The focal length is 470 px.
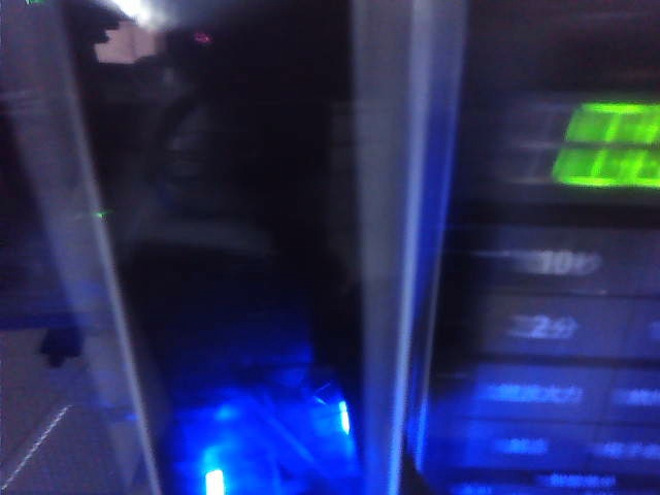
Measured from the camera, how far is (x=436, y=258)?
9.0cm

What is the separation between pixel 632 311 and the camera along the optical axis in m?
0.09

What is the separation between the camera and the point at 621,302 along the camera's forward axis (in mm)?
89

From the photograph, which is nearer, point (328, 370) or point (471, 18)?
point (471, 18)

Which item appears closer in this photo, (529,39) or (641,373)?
(529,39)

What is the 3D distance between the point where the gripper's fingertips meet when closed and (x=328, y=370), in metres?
0.01

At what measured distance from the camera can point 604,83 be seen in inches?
2.93

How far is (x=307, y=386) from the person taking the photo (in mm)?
102

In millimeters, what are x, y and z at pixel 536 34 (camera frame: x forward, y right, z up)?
(72, 31, 32)

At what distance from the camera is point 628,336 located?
3.61 inches

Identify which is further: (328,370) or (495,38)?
(328,370)

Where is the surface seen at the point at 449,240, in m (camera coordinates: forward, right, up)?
(0.088, 0.021, 0.001)

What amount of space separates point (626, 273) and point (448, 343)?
3.5cm

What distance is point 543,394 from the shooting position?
0.10 metres

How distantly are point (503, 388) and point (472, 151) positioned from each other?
2.00 inches

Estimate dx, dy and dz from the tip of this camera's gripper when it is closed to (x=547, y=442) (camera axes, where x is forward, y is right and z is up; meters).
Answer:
(0.007, 0.055, -0.006)

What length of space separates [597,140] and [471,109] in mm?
21

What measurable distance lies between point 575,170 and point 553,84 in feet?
0.05

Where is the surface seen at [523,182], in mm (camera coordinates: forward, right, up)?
(82, 33, 11)

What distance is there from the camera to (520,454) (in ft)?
0.34

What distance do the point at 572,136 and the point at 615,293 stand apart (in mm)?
32

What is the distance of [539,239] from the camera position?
0.09 meters

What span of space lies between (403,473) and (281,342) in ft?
0.12
